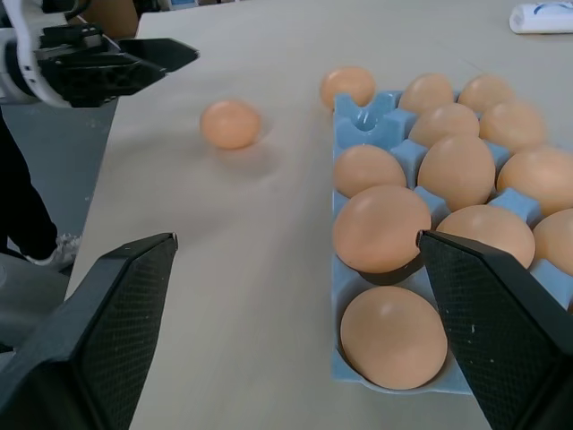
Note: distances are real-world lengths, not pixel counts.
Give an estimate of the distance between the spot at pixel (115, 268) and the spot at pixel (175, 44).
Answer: 280 millimeters
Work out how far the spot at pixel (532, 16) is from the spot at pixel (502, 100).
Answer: 286 millimeters
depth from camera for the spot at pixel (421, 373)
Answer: 134 millimeters
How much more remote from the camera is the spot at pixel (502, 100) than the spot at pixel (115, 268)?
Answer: 190 millimeters
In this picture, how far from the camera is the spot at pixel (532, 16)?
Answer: 442 millimeters
